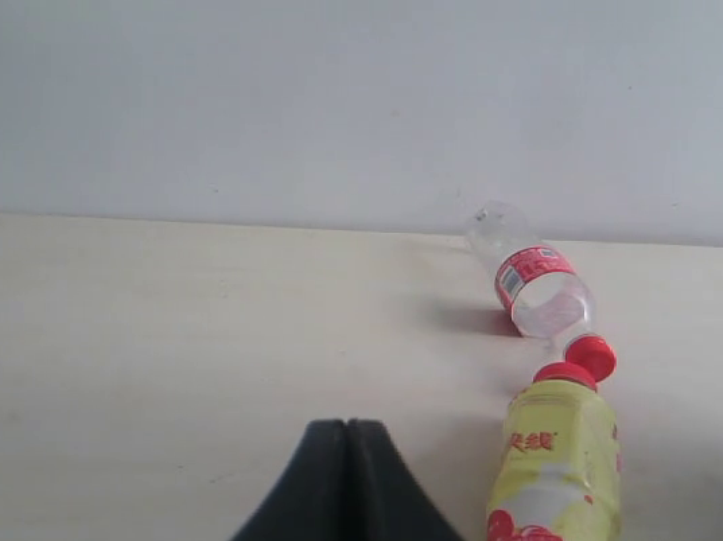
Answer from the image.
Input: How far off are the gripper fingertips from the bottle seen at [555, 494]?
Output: 22.3 centimetres
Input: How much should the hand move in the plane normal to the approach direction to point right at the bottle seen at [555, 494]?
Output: 9.6 centimetres right and 12.5 centimetres down
